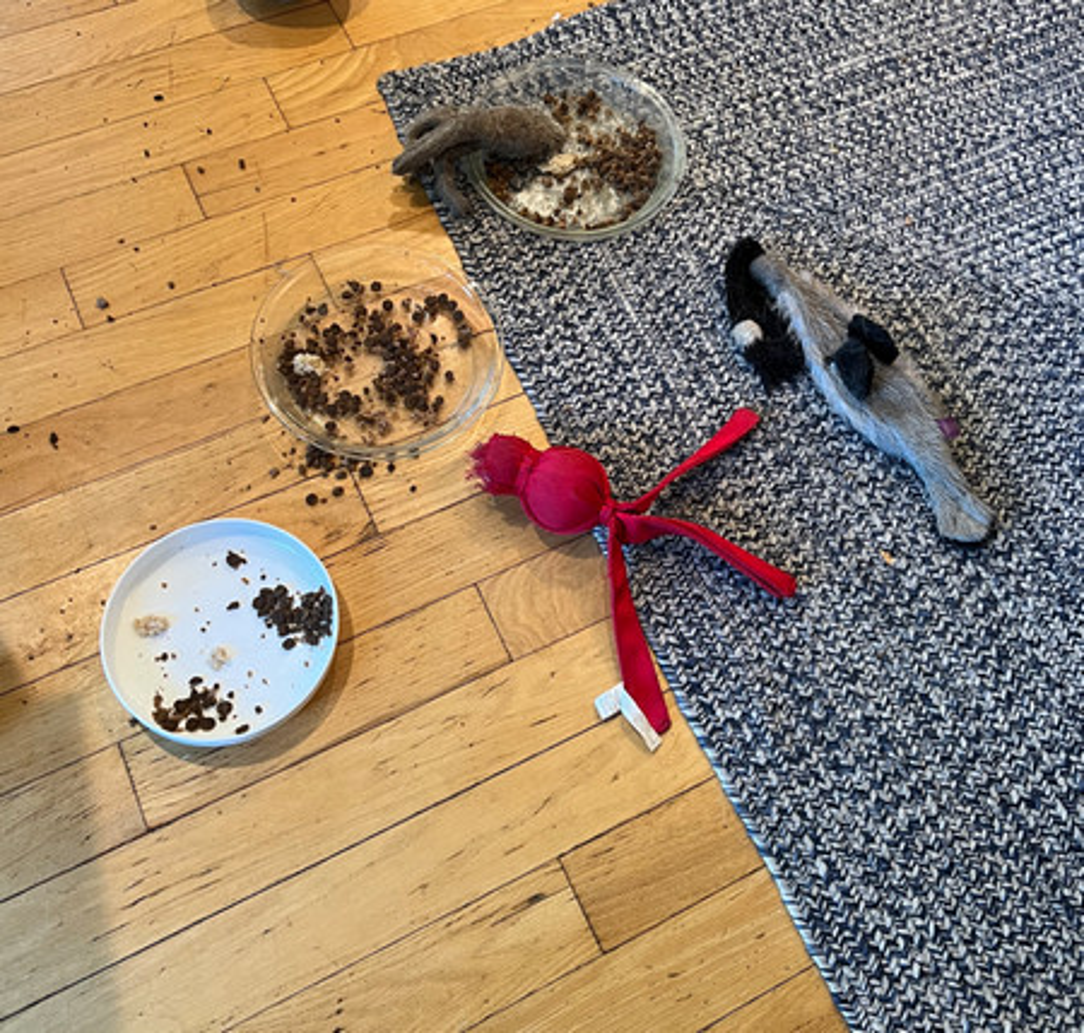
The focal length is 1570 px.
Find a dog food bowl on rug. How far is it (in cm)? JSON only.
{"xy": [374, 352], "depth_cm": 127.8}
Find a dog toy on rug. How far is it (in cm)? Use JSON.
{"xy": [625, 523], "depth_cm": 119.0}
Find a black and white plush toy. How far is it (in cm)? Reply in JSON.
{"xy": [851, 376], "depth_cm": 124.4}
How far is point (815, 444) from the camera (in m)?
1.27
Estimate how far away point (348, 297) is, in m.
1.30
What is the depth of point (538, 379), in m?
1.28
